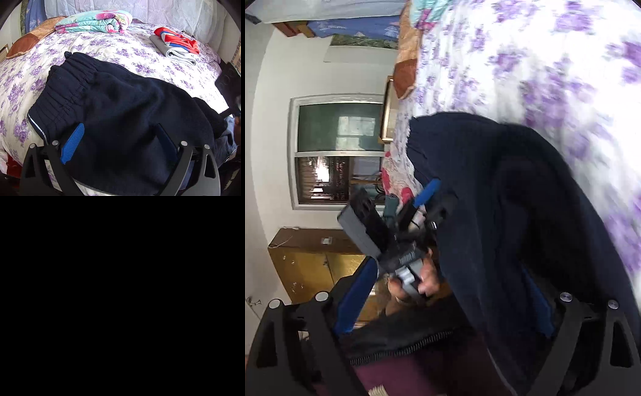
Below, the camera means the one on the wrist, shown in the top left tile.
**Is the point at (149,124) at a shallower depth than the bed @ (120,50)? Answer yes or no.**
Yes.

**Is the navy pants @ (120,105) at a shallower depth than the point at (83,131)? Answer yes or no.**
No.

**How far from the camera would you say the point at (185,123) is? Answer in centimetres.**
11.8 cm.

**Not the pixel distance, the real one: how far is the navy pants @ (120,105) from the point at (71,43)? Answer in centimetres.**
31.2 cm.

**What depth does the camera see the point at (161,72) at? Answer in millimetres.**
237 mm.

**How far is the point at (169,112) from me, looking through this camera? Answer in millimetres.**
127 mm.

